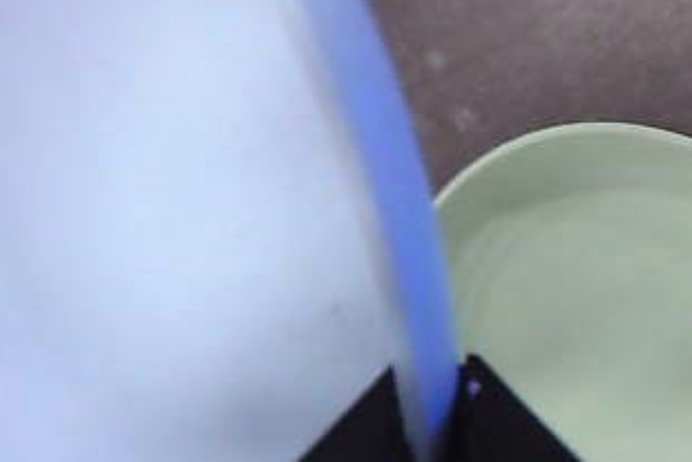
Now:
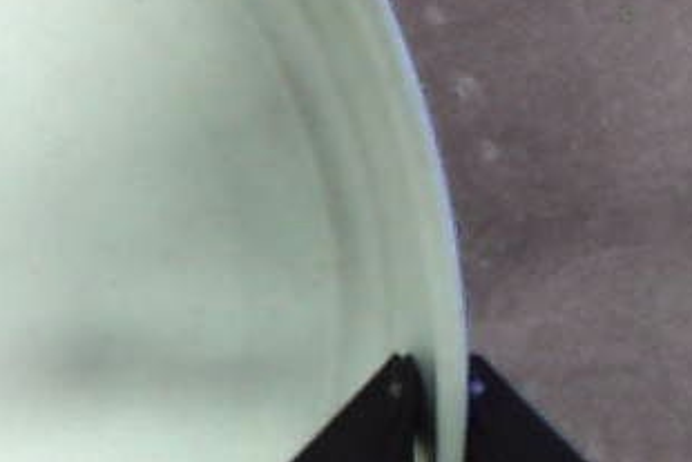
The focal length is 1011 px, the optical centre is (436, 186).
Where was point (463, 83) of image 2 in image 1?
[461, 116]
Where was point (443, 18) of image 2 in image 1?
[442, 61]
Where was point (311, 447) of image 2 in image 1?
on the gripper
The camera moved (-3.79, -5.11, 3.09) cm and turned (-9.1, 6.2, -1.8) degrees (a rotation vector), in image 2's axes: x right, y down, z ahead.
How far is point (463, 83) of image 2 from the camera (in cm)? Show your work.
Match in image 1: (461, 116)
Lens distortion: small
Without the rotation = (461, 116) rotated by (9.1, -6.2, 1.8) degrees = (355, -50)
Shift in y = -50 - 83 = -133 px
Pixels from centre = -50 - 186 = -236 px
Depth = (focal length * move down - pixels from centre * move ahead) / shift = (1011 * (-5.11) - (-236) * 3.09) / (-133) = (-5166.21 - (-729.24)) / (-133) = -4436.97 / (-133) = 33.4 cm
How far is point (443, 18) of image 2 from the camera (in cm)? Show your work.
Match in image 1: (442, 61)
Lens distortion: small
Without the rotation = (442, 61) rotated by (9.1, -6.2, 1.8) degrees = (337, -109)
Shift in y = -109 - 18 = -127 px
Pixels from centre = -109 - 186 = -295 px
Depth = (focal length * move down - pixels from centre * move ahead) / shift = (1011 * (-5.11) - (-295) * 3.09) / (-127) = (-5166.21 - (-911.55)) / (-127) = -4254.66 / (-127) = 33.5 cm
